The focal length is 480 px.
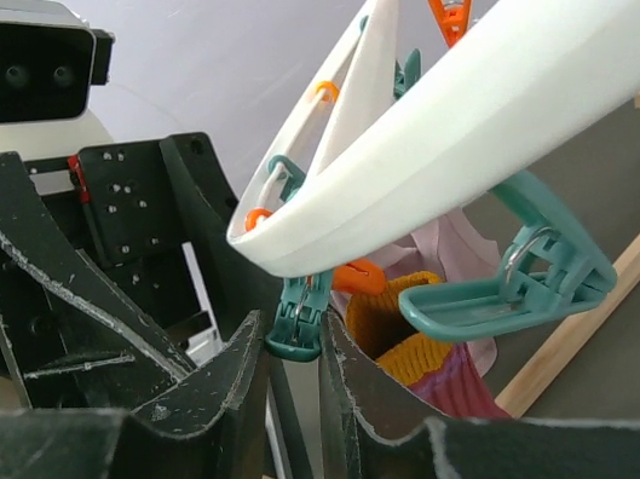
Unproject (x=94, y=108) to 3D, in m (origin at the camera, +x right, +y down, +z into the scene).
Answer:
(-0.255, -0.149, 0.532)

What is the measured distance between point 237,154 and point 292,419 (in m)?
0.36

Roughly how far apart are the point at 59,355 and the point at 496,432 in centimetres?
16.8

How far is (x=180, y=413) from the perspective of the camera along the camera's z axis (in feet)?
0.23

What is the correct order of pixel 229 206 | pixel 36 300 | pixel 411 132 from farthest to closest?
pixel 229 206 → pixel 36 300 → pixel 411 132

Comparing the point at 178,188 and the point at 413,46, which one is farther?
the point at 413,46

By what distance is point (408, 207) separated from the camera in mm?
101

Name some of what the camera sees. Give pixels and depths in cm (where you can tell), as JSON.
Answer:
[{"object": "small teal clip", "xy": [298, 322], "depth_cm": 13.2}, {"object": "white hanger", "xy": [501, 119]}, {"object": "larger teal clip", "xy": [513, 288]}]

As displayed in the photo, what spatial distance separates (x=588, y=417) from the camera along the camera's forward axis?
456 millimetres

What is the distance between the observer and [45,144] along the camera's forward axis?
195 millimetres

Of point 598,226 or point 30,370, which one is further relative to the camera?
point 598,226

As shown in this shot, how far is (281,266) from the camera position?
124 millimetres

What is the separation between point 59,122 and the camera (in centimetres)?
20.2

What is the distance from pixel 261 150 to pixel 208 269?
0.44m

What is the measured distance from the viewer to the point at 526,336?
1.743 ft

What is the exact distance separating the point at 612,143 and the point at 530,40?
0.64 m

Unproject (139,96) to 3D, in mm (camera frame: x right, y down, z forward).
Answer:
(-206, -164, 540)

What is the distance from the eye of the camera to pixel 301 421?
0.62 meters
